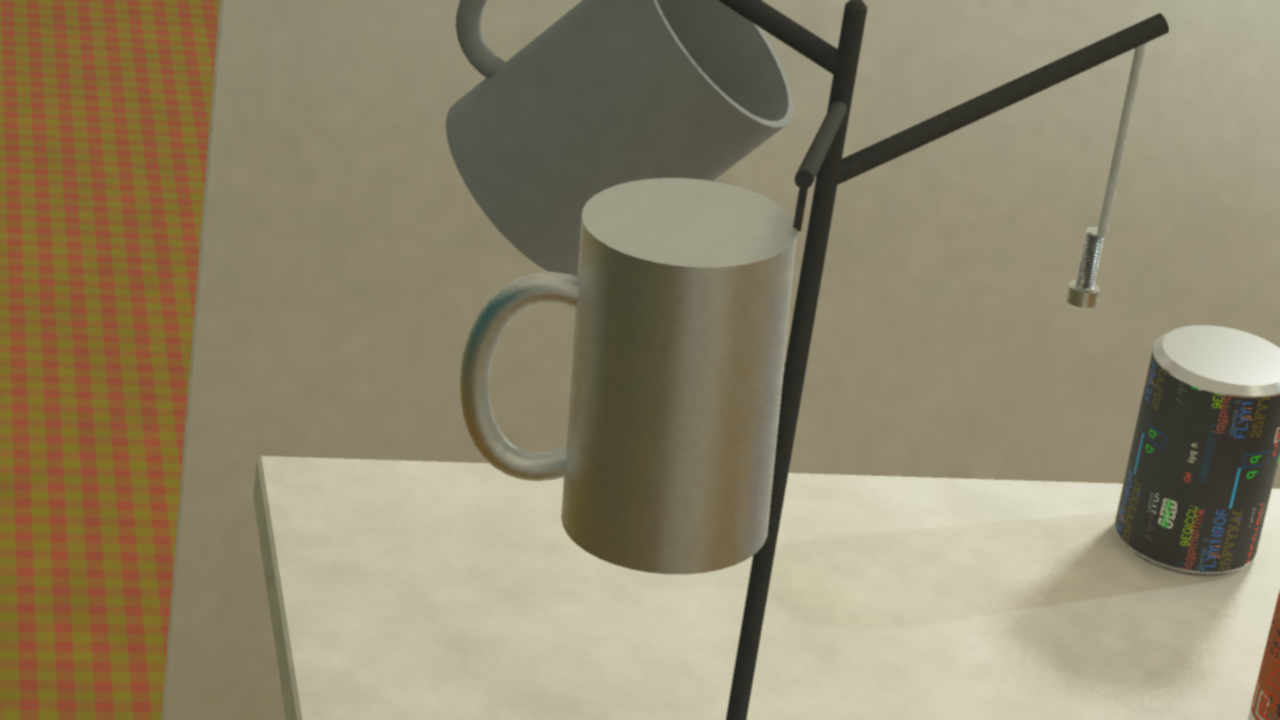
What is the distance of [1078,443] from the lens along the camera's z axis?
215.2cm

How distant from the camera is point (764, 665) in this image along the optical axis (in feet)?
5.355

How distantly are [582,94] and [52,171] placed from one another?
8.399 ft

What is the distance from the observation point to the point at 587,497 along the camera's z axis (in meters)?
1.148

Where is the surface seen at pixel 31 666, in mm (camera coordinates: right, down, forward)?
(-513, 259, 2930)

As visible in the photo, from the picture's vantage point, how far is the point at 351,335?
2.032 m

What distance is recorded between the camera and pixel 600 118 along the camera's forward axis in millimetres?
1347

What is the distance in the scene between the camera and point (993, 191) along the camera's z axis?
2.061 meters

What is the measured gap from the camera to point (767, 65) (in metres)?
1.405

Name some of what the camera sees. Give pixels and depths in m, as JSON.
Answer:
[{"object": "can", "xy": [1203, 452], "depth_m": 1.731}, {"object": "mug", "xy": [659, 374], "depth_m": 1.114}]

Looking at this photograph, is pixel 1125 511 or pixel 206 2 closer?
pixel 1125 511

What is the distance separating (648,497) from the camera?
1134 millimetres

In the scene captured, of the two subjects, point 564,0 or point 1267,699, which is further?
point 564,0

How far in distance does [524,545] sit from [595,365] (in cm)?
58.6

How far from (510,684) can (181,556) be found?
0.538 m

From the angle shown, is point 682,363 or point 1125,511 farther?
point 1125,511

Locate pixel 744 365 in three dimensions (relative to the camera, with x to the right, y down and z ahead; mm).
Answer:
(34, 2, 1119)

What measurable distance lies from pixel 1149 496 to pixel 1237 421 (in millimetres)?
64
